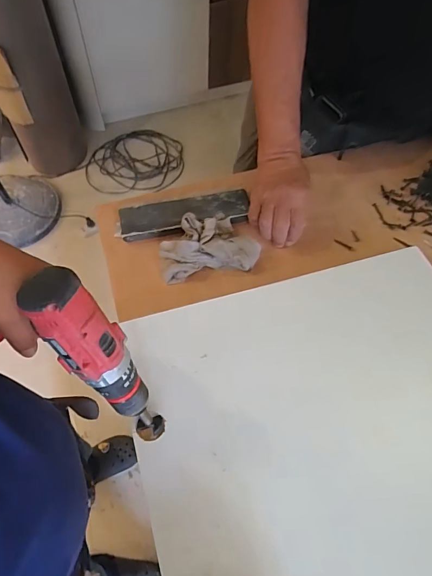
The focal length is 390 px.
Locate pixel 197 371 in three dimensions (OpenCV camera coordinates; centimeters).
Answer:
(-2.7, 11.1, 51.3)

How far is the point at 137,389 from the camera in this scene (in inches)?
15.34

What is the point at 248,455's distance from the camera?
494mm

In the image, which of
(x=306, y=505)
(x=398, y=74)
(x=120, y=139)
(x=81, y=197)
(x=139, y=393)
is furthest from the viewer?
(x=120, y=139)

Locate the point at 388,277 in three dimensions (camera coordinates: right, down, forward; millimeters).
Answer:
(248, -13, 596)

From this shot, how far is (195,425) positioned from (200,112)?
1.89 m

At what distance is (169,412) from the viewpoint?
1.620ft

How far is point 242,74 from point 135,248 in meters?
1.65

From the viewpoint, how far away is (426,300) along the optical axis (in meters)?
0.58

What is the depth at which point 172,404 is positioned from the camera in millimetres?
498

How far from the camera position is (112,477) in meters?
1.13

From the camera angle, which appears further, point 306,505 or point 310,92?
point 310,92

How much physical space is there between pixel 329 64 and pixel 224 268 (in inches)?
15.06

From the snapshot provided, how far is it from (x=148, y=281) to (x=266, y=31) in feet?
1.25

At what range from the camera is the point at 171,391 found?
50.1 cm

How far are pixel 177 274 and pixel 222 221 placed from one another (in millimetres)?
121

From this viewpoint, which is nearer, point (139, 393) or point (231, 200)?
point (139, 393)

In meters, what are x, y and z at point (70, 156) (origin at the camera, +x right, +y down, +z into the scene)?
(-0.657, -0.587, 1.702)

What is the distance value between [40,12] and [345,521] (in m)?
1.62

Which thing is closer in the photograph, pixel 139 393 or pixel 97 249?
pixel 139 393

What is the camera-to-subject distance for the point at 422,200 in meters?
0.69

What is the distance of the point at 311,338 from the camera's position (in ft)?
1.91

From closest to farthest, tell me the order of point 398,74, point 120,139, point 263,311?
point 263,311 < point 398,74 < point 120,139
